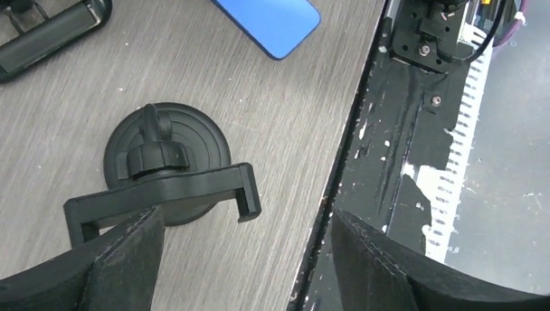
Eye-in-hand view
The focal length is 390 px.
[request] Is it the case that pixel (316, 28) is closer to the camera than pixel (167, 155)? (Y/N)
[reply] N
[request] Is it the case that pixel (140, 216) is closer to the camera than pixel (224, 45)? (Y/N)
[reply] Y
[request] Is it the case that pixel (441, 153) is closer to the camera than pixel (140, 250)? (Y/N)
[reply] N
[request] Report the point-to-point distance between pixel (441, 153) and pixel (140, 250).
[reply] Roughly 372 mm
[request] How long would a straight line from pixel (167, 155) to pixel (224, 45) be?
[reply] Roughly 252 mm
[request] Camera distance of pixel (256, 100)?
[reply] Roughly 385 mm
[request] Distance of pixel (140, 216) relative to pixel (256, 100)?
[reply] Roughly 270 mm
